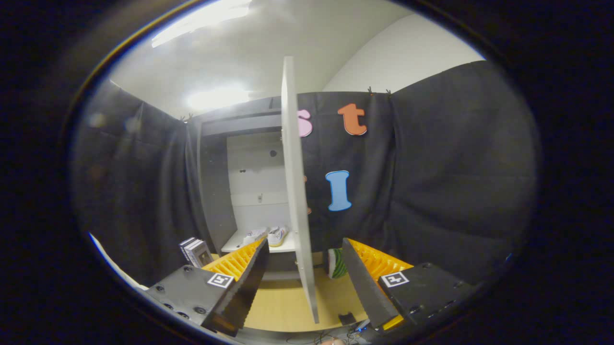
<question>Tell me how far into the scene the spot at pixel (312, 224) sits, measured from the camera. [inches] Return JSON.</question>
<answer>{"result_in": 40.8}</answer>
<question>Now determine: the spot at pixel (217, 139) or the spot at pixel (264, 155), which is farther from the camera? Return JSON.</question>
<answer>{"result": "spot at pixel (264, 155)"}</answer>
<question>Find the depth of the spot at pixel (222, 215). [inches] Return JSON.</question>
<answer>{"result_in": 25.2}</answer>
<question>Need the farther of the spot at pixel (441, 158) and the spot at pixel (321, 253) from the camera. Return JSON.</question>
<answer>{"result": "spot at pixel (321, 253)"}</answer>
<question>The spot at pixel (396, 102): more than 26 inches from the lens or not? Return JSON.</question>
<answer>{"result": true}</answer>
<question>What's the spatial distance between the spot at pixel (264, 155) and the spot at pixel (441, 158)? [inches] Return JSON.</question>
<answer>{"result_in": 39.2}</answer>
